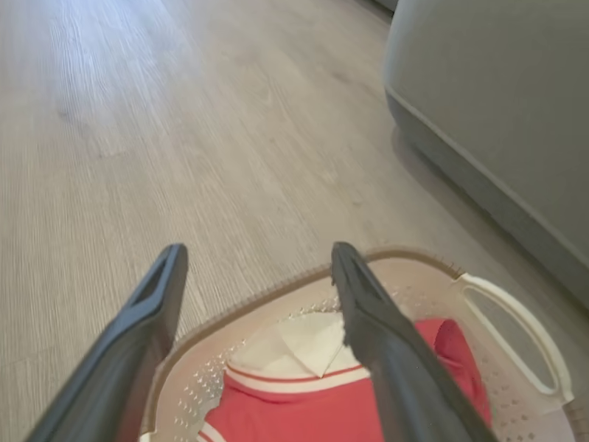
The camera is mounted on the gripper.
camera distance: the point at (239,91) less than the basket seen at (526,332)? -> No
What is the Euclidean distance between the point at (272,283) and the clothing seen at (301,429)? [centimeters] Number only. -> 21.0
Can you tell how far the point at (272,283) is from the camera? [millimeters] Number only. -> 486
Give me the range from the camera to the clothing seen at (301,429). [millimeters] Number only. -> 298
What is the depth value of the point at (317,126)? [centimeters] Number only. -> 66.9
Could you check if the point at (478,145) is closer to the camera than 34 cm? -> No
